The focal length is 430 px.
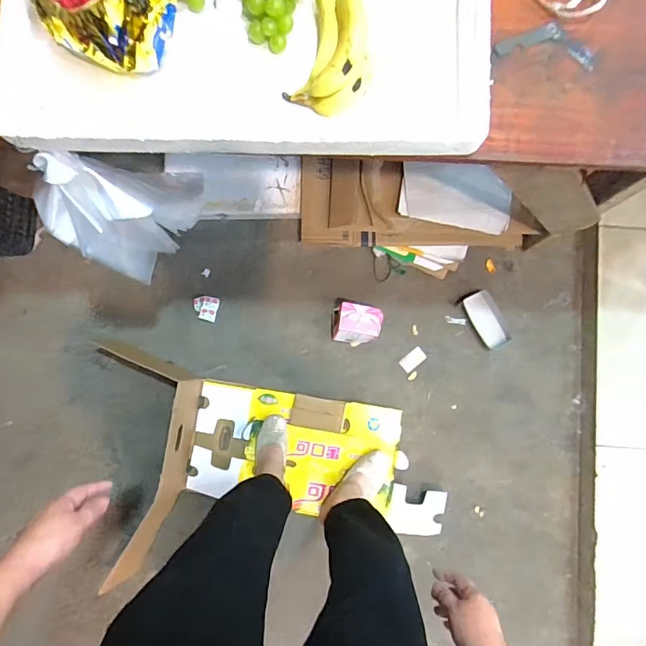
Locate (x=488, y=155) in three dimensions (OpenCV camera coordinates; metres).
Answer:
(0.215, -0.217, 0.564)

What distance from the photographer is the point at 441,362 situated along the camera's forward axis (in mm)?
1278

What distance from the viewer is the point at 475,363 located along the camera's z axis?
4.194 ft

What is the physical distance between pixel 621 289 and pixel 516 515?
2.289 feet

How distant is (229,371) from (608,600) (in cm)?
121.0

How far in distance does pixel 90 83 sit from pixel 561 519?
1.473 metres

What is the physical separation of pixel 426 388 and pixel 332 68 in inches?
37.64

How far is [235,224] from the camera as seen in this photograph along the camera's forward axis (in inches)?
51.15

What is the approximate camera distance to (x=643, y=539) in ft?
3.783

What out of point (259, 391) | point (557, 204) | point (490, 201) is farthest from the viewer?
point (259, 391)

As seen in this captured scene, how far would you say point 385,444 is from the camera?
3.992 ft

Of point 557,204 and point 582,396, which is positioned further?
point 582,396

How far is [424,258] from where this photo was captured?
1.263 metres

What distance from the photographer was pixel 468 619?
0.503 meters

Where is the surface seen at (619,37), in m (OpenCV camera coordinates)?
(0.386, -0.371, 0.565)

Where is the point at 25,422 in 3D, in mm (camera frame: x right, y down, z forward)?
(-962, 322, 1405)

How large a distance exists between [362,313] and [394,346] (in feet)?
0.520

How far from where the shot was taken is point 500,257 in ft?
4.206

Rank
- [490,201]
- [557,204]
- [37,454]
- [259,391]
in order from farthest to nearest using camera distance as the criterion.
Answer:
[37,454] > [259,391] > [490,201] > [557,204]

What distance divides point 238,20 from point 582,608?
1569 millimetres

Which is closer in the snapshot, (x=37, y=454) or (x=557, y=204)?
(x=557, y=204)

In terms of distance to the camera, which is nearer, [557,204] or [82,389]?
[557,204]

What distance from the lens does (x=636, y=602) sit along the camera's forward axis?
1.183 m
